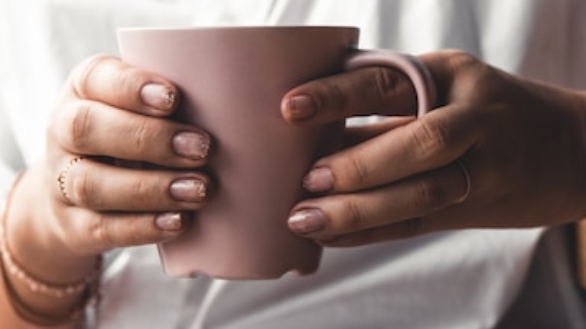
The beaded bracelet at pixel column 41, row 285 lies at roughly 687 mm from the camera.
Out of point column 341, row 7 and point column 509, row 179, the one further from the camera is point column 341, row 7.
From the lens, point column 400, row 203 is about 558 mm away.
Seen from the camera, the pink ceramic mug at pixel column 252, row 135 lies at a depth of 544 mm.
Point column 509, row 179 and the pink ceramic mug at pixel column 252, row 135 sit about 102 mm from each other.
